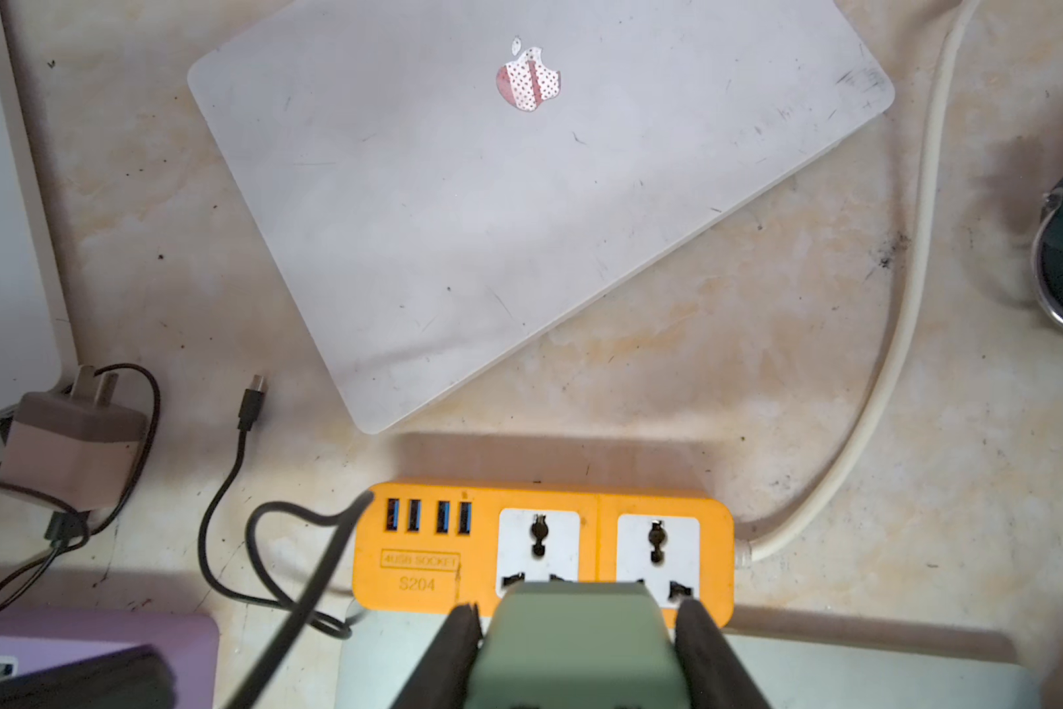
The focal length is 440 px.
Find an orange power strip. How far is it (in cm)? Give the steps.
Location: (451, 542)
Edge pixels: (355, 542), (734, 562)
Size in pixels = sqrt((734 - 355)**2 + (562 - 542)**2) = 380 px
Physical size ~ 15.9 cm
Depth = focal length * physical size / size in pixels = 440 * 15.9 / 380 = 18.4 cm
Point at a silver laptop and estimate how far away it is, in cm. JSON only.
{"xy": [473, 158], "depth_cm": 22.6}
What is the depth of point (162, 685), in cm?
10.8
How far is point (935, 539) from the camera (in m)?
0.21
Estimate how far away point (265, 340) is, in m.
0.23
